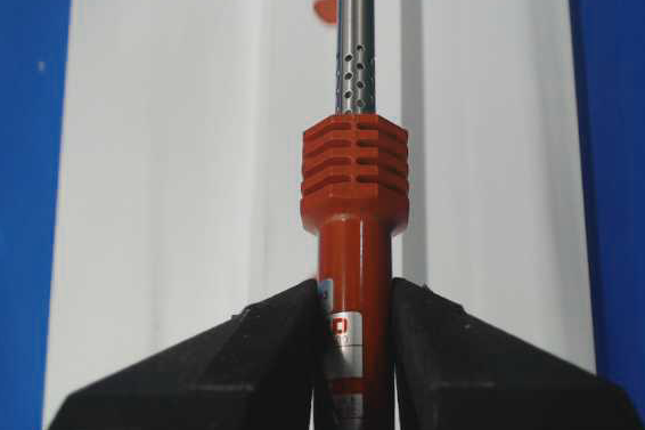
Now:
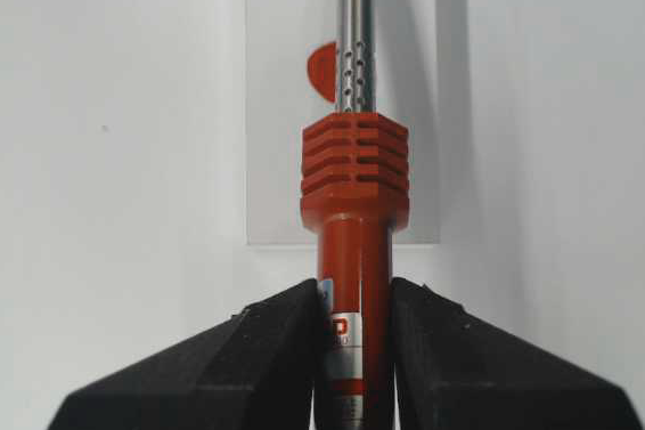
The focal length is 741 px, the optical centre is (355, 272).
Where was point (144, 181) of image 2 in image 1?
hidden
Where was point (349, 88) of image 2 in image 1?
moved
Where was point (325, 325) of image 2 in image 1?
moved
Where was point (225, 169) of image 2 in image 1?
hidden
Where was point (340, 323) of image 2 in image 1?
moved
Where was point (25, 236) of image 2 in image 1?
hidden
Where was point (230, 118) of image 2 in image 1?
hidden
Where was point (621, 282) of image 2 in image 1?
out of view
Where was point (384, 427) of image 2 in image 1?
on the gripper
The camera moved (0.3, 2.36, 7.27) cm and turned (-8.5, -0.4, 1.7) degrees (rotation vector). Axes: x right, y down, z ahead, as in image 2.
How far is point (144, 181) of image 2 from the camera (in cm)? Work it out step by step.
In image 1: hidden, so can't triangulate
Estimated depth ≈ 23.7 cm
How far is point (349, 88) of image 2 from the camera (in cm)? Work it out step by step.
In image 1: it moved, so can't triangulate
Estimated depth ≈ 16.5 cm
